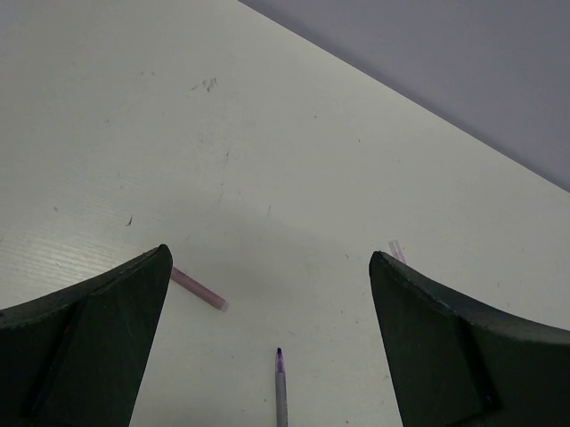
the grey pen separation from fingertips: 11.3 inches
